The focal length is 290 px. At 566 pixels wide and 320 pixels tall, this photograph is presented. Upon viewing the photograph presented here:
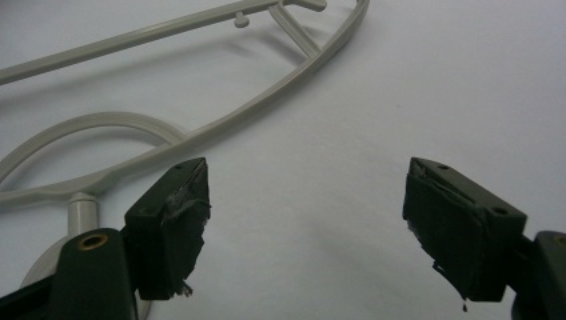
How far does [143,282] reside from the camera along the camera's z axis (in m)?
0.068

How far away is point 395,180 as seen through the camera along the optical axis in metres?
0.159

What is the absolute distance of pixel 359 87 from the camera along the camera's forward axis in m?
0.191

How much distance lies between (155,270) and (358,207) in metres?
0.111

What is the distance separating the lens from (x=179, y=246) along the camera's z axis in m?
0.074

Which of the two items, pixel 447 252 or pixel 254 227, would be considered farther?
pixel 254 227

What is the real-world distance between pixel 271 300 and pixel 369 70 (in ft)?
0.510

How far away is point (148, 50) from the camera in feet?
0.730

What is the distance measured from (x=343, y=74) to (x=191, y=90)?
105 mm

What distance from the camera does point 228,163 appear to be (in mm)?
171

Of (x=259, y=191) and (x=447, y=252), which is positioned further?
(x=259, y=191)

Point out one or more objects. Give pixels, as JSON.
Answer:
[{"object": "hanger", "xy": [266, 98]}]

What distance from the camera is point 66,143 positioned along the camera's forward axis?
0.609 ft

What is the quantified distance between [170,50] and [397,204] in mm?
194

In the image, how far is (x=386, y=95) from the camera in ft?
0.612

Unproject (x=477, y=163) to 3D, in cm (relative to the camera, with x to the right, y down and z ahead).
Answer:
(10.9, 0.2, 16.1)

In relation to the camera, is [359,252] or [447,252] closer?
[447,252]

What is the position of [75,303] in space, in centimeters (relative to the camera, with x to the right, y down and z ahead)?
(-3.5, 2.5, 4.9)
